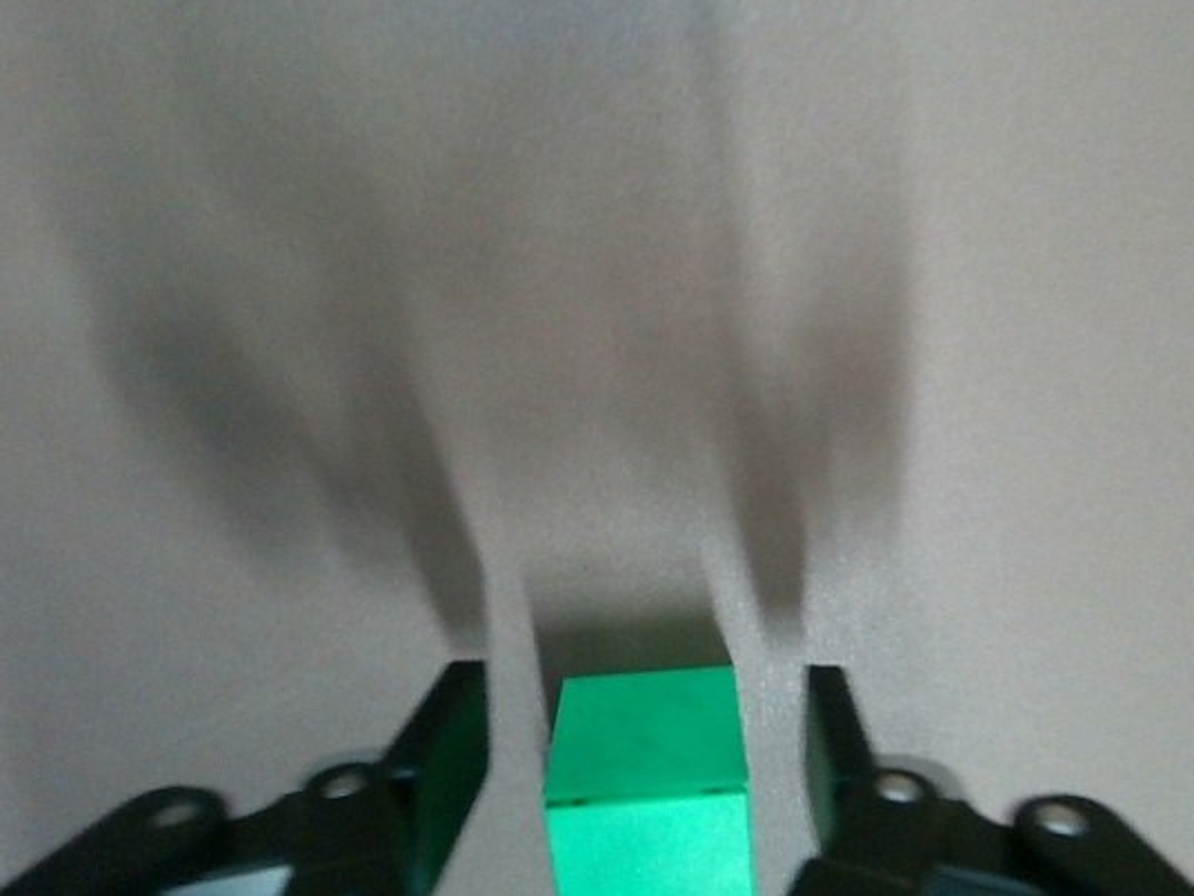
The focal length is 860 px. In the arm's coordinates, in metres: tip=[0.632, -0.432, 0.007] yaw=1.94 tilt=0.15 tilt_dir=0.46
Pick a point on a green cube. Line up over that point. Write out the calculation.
Green cube: pixel (645, 810)
Where the gripper would land: (646, 741)
Gap right in the image ~ 0.002 m
Gap up in the image ~ 0.008 m (measured parallel to the ground, though from here the point appears below the landing spot)
Image right, in the arm's axes = (cos(yaw), sin(yaw)) = (cos(1.94), sin(1.94)) = (-0.361, 0.933)
Image up, in the arm's axes = (-sin(yaw), cos(yaw)) = (-0.933, -0.361)
Move = gap right * image right + gap up * image up = 0.002 * (-0.361, 0.933) + 0.008 * (-0.933, -0.361) = (-0.008, -0.001) m
Goal = tip + move = (0.632, -0.432) + (-0.008, -0.001) = (0.624, -0.433) m
Distance to move = sqrt((-0.008)**2 + (-0.001)**2) = 0.008 m
Lined up to begin with (within 0.02 m)? 0.008 < 0.02, so yes
